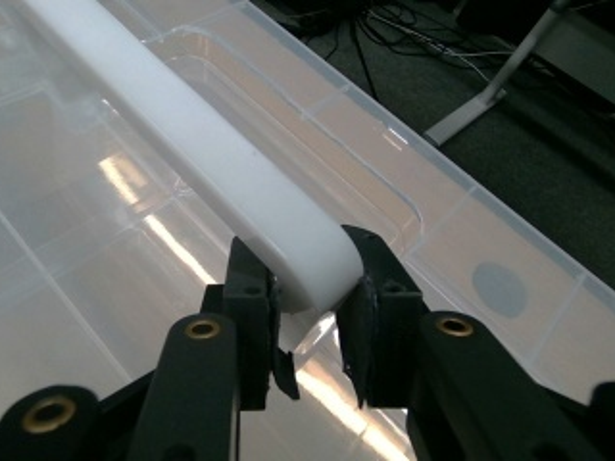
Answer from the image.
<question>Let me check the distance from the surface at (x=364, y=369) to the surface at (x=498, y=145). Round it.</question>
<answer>162 cm</answer>
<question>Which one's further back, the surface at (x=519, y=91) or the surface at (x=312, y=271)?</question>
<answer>The surface at (x=519, y=91)</answer>
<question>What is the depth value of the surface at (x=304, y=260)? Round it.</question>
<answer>9 cm</answer>
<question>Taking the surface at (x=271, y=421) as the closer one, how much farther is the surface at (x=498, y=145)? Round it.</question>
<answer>127 cm</answer>
